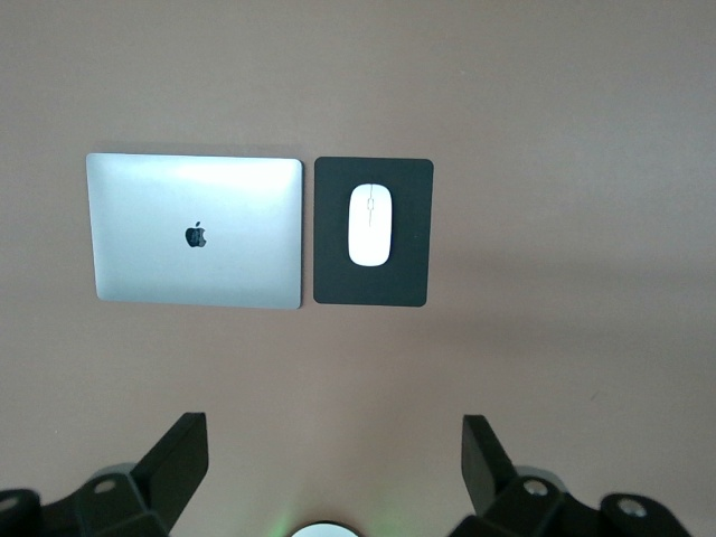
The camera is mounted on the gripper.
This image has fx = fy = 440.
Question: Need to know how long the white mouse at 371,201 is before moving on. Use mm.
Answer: 112 millimetres.

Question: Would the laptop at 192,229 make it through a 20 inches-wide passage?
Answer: Yes.

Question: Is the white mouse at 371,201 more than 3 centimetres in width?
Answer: Yes.

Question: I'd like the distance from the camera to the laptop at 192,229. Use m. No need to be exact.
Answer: 0.61 metres.

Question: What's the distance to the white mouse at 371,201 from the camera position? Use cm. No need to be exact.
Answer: 59 centimetres.

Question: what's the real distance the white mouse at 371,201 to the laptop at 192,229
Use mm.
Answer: 255 millimetres.

